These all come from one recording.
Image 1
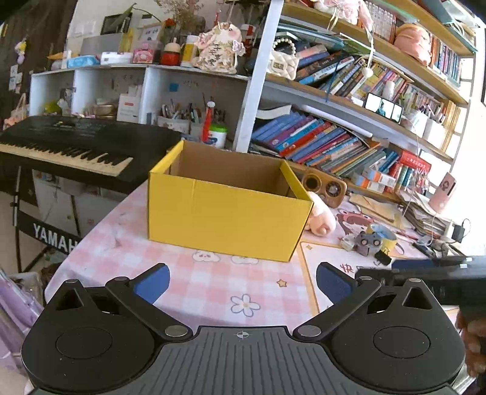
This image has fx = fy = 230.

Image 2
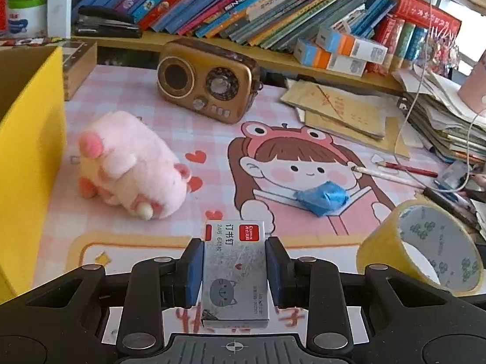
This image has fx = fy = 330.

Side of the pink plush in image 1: right.
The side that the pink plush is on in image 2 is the left.
